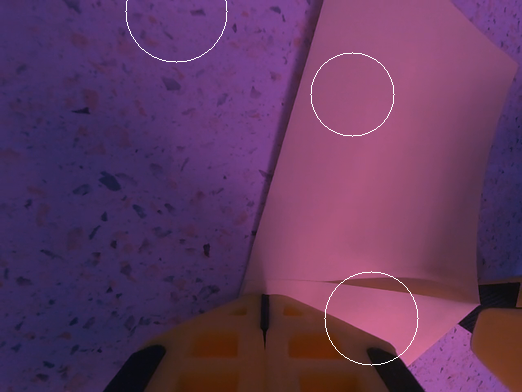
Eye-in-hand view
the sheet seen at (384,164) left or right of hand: Right.
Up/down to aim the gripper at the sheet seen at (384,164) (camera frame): Up.
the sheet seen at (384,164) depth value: 10.5 centimetres.
